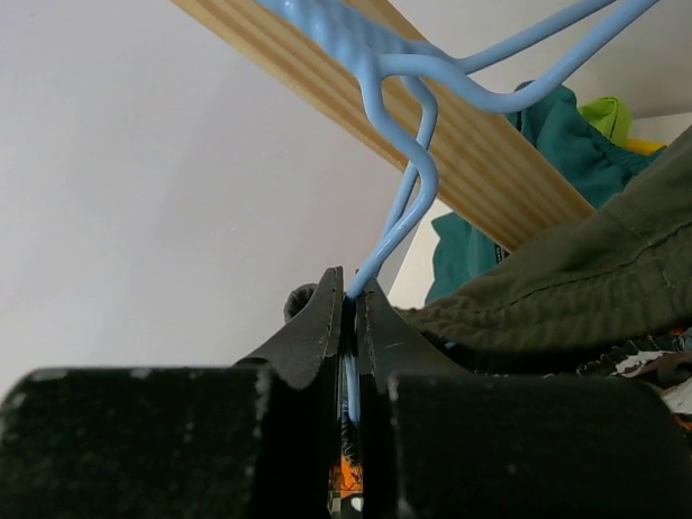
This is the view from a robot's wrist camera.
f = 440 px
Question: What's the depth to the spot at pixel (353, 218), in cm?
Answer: 87.6cm

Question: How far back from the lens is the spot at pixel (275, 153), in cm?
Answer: 78.5cm

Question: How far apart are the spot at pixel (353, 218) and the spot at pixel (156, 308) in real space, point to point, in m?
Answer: 0.400m

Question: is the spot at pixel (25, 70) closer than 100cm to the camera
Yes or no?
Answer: Yes

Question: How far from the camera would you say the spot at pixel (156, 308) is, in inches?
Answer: 28.2in

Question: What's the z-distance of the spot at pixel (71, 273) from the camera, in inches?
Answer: 25.7in

